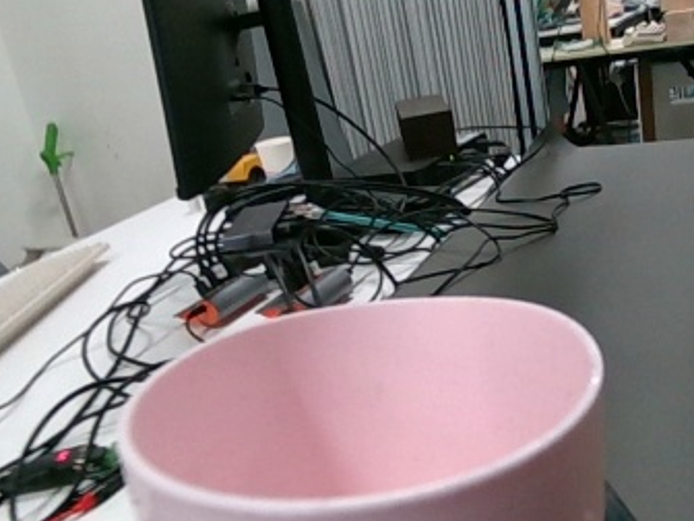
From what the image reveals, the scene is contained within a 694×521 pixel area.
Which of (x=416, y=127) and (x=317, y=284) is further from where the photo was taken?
(x=416, y=127)

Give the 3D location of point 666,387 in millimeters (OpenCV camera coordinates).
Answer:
(229, 92, 554)

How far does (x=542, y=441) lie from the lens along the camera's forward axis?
0.096 m

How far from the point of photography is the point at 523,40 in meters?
1.306

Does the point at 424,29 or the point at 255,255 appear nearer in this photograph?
the point at 255,255

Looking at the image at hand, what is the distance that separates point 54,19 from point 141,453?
2653 mm

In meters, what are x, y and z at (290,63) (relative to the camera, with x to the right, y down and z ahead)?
(-0.070, -0.252, 1.025)

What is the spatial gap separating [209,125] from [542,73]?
2.245 ft

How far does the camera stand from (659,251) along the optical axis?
2.634 ft

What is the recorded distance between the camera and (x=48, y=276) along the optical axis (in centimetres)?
115.5

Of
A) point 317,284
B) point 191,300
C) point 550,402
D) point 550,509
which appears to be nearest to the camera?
point 550,509

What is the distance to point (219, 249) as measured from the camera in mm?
1013

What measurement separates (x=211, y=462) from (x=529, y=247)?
80.2cm

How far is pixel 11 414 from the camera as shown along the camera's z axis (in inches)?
30.81

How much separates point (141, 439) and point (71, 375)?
764mm

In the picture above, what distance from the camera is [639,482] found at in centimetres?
46.6

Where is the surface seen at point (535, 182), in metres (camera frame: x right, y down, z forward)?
(0.282, -0.116, 1.165)

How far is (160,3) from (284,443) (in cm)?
70.2

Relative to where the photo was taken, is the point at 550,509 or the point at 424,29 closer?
the point at 550,509

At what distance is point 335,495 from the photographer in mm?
152

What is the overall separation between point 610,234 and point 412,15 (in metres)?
1.860

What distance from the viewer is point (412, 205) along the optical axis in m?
1.088

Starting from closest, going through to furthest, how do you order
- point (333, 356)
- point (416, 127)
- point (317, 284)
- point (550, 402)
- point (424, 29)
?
point (550, 402), point (333, 356), point (317, 284), point (416, 127), point (424, 29)
